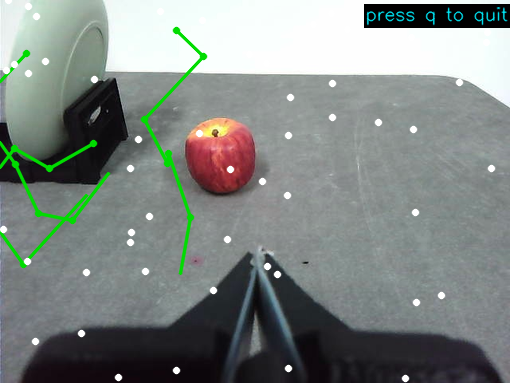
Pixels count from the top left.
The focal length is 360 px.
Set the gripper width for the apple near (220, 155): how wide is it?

6.8 cm.

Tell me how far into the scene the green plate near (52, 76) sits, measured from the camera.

31.0 cm.

